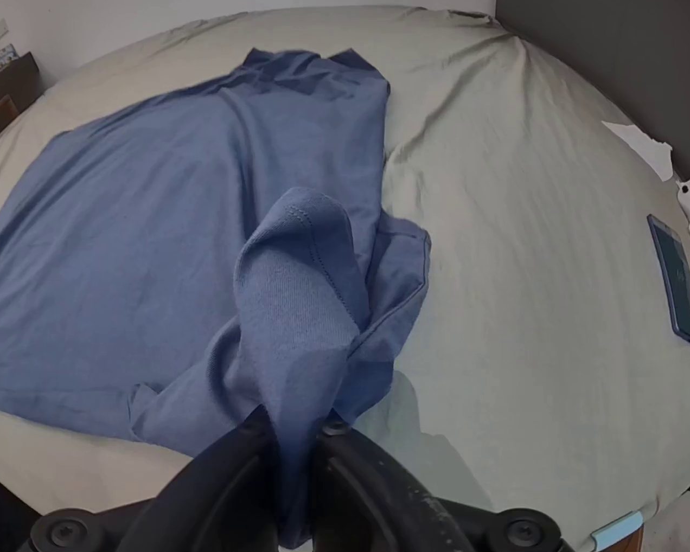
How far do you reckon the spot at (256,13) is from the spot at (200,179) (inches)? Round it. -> About 44 inches.
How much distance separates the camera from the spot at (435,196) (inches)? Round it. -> About 11 inches.
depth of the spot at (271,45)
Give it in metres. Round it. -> About 0.56 metres.
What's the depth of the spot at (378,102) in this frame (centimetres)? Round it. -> About 34 centimetres.
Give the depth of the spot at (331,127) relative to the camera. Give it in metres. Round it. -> About 0.33 metres.
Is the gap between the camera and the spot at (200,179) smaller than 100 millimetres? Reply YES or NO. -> NO.
